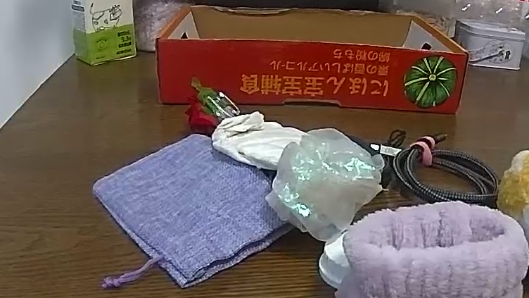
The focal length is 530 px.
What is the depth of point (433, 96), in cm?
53.9
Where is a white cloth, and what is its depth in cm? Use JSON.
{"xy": [255, 140], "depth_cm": 35.4}
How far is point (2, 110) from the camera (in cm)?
83.9
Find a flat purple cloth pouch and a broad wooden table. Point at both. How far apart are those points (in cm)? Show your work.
Flat purple cloth pouch: pixel (188, 207), depth ≈ 32.7 cm
Broad wooden table: pixel (26, 186), depth ≈ 37.3 cm
Difference across the image ≈ 14.7 cm
Depth difference = 37.3 − 32.7 = 4.6 cm
Total distance = √(difference across the image² + depth difference²) = √(14.7² + 4.6²) = 15.4 cm
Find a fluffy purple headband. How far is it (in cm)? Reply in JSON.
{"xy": [437, 274], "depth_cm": 23.7}
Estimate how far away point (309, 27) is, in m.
0.70
